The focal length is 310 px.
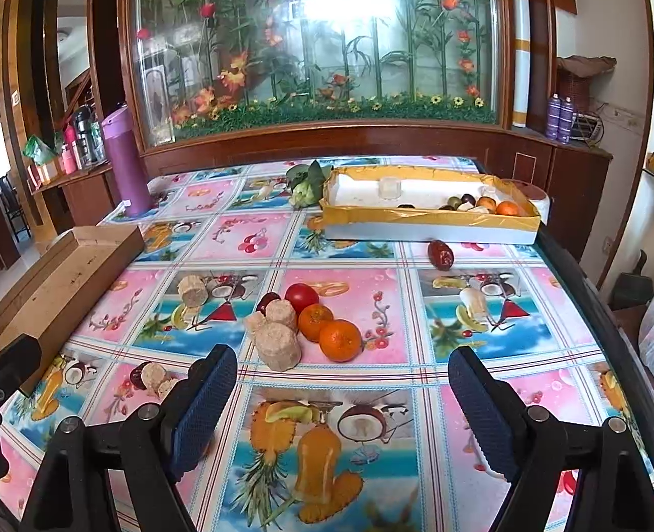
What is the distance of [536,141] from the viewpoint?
1.067m

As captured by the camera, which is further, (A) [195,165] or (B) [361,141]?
(A) [195,165]

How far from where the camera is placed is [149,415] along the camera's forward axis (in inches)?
2.58

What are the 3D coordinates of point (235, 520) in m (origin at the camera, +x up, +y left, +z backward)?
(-0.157, 0.059, -0.137)

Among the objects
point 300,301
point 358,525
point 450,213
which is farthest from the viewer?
point 450,213

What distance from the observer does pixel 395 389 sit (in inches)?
8.48

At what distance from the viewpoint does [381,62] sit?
1139 millimetres

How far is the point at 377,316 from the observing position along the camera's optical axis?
28.1cm

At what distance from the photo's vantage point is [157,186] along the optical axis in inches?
26.02

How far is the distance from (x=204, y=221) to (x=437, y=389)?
0.427m

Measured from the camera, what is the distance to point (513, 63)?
0.965 m

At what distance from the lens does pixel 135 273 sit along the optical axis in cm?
37.1

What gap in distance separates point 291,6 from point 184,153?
0.853 metres

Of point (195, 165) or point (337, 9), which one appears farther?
point (195, 165)

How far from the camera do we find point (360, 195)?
501 mm

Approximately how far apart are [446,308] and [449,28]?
1.382 meters

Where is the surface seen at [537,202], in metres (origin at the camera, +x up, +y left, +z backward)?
(0.247, -0.813, -0.979)

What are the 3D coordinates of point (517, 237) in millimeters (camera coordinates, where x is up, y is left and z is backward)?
(38, -250, -349)

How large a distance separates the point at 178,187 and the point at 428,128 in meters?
1.043

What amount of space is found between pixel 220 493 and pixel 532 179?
1.532 m

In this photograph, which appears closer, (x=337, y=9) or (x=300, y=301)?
(x=300, y=301)

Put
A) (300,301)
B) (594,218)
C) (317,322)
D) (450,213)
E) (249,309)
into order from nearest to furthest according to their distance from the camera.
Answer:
(317,322) < (300,301) < (249,309) < (450,213) < (594,218)

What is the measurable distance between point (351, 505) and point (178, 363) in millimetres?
188
